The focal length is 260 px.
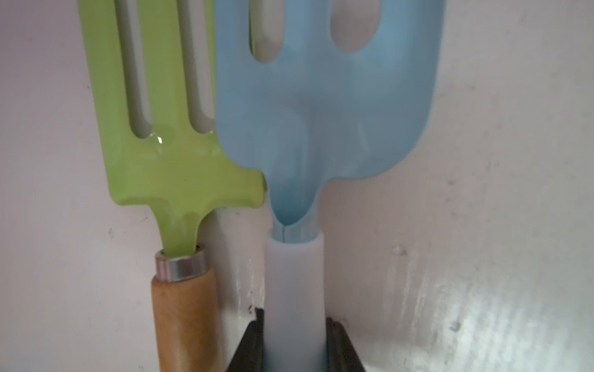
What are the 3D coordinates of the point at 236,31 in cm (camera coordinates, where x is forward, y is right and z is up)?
(8.4, -2.0, 4.7)

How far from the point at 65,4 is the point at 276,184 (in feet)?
0.364

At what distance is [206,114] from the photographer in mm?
93

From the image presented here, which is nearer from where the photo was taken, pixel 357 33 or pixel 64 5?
pixel 357 33

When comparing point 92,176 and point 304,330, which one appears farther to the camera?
point 92,176

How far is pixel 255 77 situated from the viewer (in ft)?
0.274

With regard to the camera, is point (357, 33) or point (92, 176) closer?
point (357, 33)

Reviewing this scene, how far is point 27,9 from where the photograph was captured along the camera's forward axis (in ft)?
0.353

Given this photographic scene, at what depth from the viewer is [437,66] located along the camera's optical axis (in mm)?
73

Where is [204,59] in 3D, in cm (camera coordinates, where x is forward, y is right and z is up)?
(9.0, -3.2, 4.1)

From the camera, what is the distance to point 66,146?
0.115 metres

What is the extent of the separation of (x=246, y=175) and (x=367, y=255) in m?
0.049

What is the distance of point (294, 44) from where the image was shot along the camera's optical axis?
8.0cm

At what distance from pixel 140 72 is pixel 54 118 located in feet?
0.175

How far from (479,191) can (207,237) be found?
95 mm

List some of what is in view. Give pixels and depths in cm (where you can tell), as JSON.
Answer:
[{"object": "wooden handle", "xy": [187, 334], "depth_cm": 8.9}, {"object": "light blue hand rake", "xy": [322, 103]}]

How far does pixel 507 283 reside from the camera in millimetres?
78

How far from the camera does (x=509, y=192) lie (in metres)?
0.074
